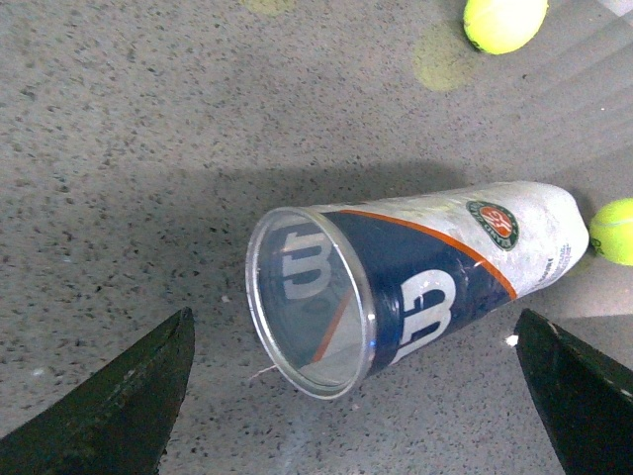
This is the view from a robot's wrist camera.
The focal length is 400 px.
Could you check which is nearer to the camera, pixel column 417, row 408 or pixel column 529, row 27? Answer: The closer one is pixel column 417, row 408.
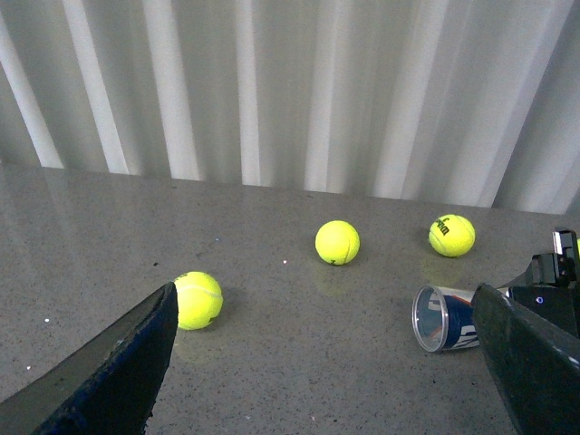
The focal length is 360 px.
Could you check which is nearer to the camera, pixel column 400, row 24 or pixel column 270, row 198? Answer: The closer one is pixel column 400, row 24.
